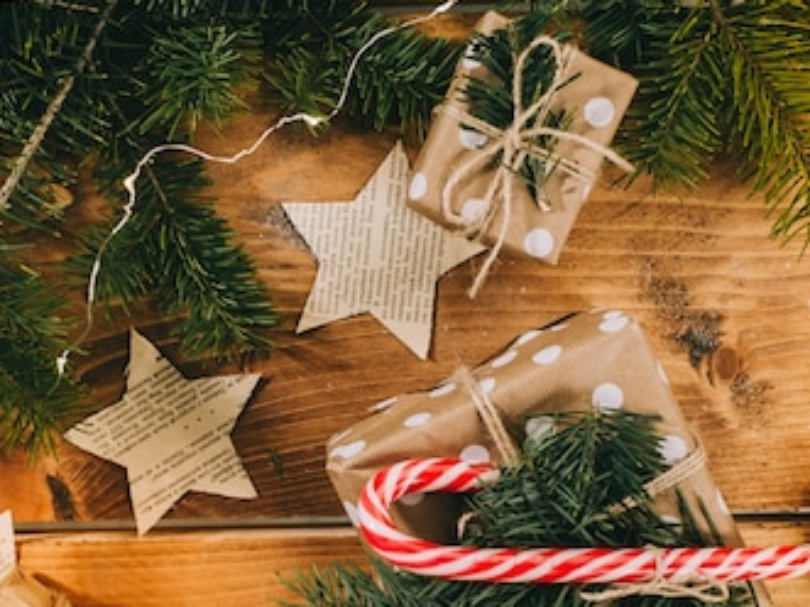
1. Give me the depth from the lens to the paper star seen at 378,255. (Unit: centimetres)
82.2
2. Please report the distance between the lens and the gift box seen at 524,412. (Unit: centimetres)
73.3
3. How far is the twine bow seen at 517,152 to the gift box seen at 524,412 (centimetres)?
13.1
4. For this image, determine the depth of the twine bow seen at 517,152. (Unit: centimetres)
74.8
